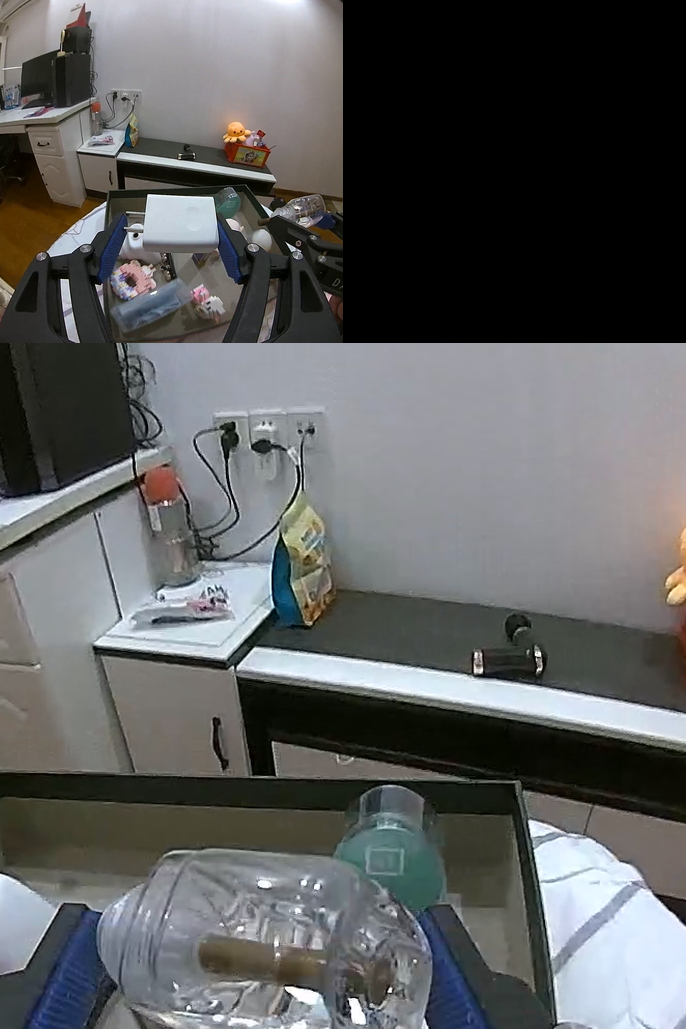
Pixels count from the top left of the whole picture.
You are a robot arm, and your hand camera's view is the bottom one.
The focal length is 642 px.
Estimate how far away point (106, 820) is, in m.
0.331
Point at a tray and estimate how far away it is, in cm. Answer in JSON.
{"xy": [519, 878], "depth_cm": 25.8}
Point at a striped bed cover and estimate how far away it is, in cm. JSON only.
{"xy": [659, 960], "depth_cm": 24.1}
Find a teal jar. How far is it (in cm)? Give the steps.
Pixel: (382, 858)
Edge pixels: (352, 809), (445, 874)
Size in pixels = sqrt((445 - 352)**2 + (874 - 809)**2) = 113 px
Physical size ~ 4.8 cm
Depth = focal length * physical size / size in pixels = 642 * 4.8 / 113 = 27.3 cm
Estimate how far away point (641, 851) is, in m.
0.928
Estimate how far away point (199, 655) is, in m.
1.117
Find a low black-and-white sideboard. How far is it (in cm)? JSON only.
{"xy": [576, 711], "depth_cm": 89.6}
